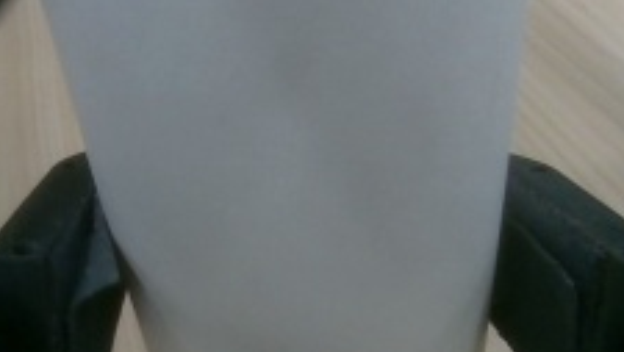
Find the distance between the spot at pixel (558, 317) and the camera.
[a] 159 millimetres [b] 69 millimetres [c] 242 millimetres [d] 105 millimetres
[b]
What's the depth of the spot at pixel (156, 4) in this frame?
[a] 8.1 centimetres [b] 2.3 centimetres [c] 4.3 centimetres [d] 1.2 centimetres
[c]
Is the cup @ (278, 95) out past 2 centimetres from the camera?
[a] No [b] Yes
[b]
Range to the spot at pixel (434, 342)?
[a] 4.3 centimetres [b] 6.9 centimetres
[b]
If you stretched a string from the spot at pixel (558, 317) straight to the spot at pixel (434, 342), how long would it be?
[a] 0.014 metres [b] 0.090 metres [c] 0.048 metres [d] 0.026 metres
[a]
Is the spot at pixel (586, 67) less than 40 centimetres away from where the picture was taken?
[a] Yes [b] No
[a]
